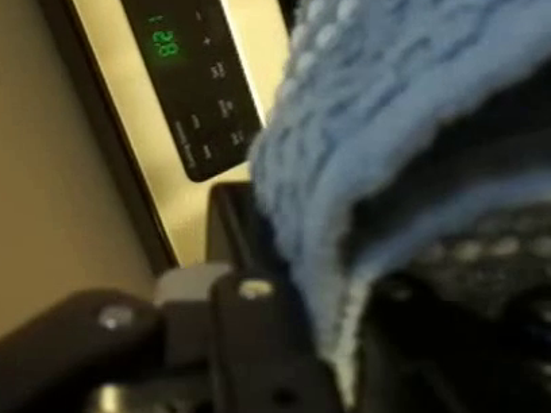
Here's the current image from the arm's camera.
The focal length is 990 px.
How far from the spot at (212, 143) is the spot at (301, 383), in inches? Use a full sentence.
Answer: The straight-line distance between the spot at (301, 383) and the spot at (212, 143) is 28.8 in.
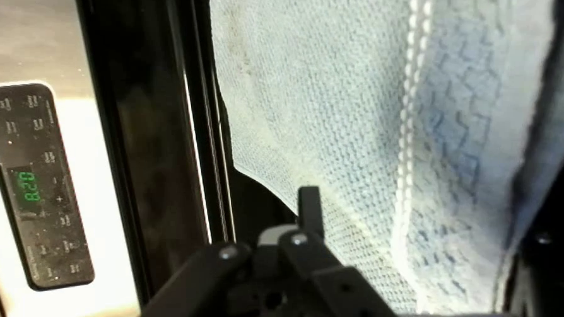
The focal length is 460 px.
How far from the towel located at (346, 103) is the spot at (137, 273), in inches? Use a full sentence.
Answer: The straight-line distance between the spot at (137, 273) and the towel located at (346, 103) is 18.1 in.
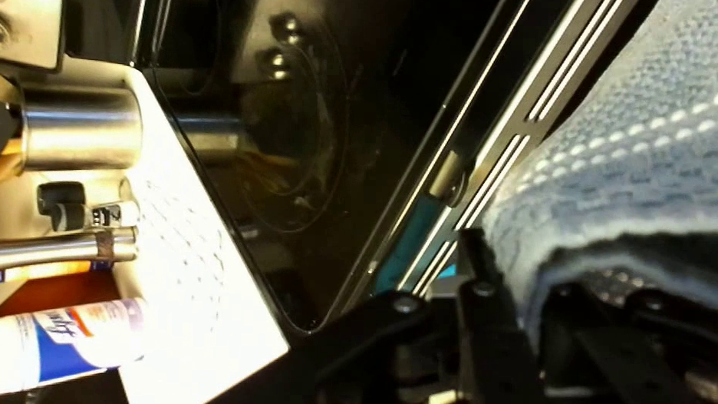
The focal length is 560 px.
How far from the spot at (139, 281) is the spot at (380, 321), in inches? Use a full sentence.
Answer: The straight-line distance between the spot at (380, 321) and the spot at (139, 281) is 35.7 in.
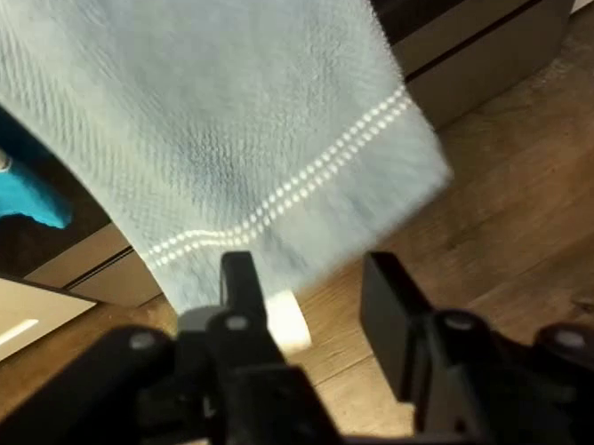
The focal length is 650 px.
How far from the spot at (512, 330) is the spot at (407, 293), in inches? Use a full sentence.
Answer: The straight-line distance between the spot at (407, 293) and the spot at (512, 330) is 36.5 in.
